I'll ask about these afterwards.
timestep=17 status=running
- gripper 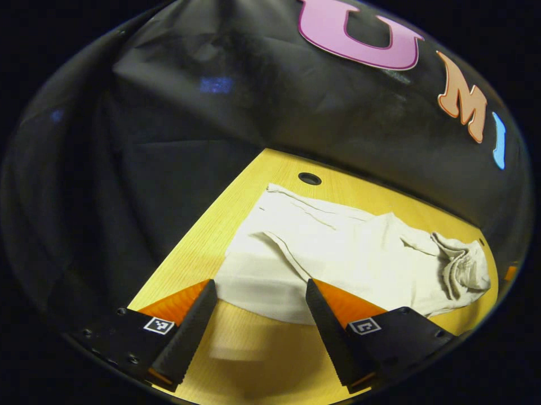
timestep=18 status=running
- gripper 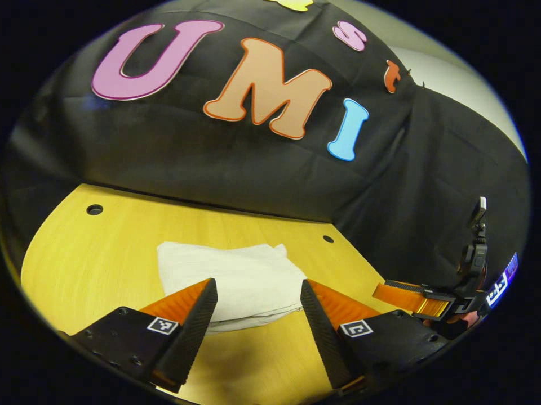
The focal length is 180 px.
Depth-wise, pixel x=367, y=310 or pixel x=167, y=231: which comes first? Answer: pixel x=367, y=310
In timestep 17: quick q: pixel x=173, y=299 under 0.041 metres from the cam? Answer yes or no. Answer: no
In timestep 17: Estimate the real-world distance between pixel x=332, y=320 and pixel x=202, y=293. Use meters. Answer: 0.082 metres
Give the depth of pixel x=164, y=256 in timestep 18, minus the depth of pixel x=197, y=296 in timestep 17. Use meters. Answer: 0.183 metres
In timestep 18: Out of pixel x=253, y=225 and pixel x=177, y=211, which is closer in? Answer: pixel x=177, y=211
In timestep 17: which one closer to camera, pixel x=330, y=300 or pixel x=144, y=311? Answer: pixel x=144, y=311
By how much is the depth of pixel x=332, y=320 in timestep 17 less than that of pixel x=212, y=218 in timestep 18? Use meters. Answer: 0.430 metres
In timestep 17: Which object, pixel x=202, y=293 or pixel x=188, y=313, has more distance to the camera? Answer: pixel x=202, y=293
